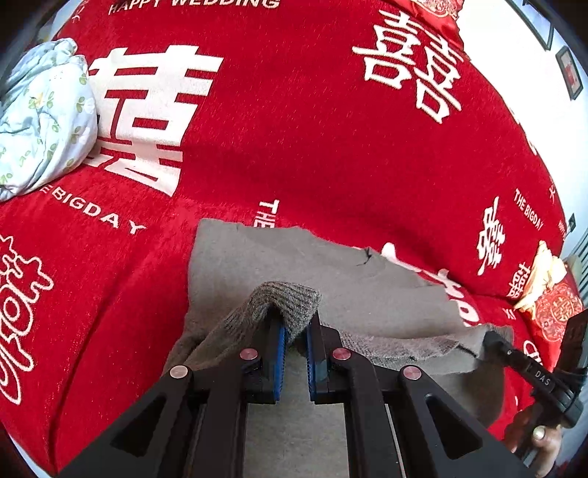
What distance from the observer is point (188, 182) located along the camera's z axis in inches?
14.83

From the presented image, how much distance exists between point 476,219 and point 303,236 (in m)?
0.427

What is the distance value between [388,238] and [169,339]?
414mm

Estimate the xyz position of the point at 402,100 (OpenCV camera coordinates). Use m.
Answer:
(0.193, -0.272, 0.311)

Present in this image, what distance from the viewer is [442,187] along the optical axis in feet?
1.213

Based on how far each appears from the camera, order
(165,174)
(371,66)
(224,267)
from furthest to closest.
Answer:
(165,174)
(371,66)
(224,267)

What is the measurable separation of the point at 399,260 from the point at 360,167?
21.9 centimetres

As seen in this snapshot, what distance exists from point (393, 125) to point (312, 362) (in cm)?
39.7

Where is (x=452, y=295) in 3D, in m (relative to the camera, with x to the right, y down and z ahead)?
(0.365, 0.103, 0.430)

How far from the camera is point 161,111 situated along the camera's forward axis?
0.300m

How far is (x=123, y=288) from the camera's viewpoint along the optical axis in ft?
0.651

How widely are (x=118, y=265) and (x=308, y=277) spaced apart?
0.779 feet

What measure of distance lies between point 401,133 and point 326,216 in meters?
0.210

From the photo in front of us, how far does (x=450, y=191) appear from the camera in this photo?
0.376 metres

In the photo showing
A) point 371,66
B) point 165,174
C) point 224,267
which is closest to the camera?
point 224,267

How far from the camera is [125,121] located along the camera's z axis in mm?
288

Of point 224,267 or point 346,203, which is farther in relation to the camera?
point 346,203

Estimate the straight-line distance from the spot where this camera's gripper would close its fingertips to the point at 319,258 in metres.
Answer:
0.201

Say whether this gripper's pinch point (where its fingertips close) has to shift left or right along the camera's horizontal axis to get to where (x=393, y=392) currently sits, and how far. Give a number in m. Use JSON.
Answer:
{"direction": "right", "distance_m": 0.034}

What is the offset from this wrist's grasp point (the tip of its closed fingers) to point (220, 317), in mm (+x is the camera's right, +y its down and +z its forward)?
(-64, 21, 48)

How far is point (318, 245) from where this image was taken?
1.158ft

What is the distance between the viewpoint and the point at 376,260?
0.378 metres

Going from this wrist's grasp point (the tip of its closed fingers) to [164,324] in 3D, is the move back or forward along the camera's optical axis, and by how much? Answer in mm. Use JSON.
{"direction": "forward", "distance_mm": 47}

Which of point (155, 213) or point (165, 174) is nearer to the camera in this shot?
point (155, 213)

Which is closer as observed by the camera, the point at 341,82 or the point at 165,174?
the point at 341,82

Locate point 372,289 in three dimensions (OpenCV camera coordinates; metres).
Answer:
(0.111, 0.055, 0.313)

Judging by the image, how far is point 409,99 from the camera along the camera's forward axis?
31.0cm
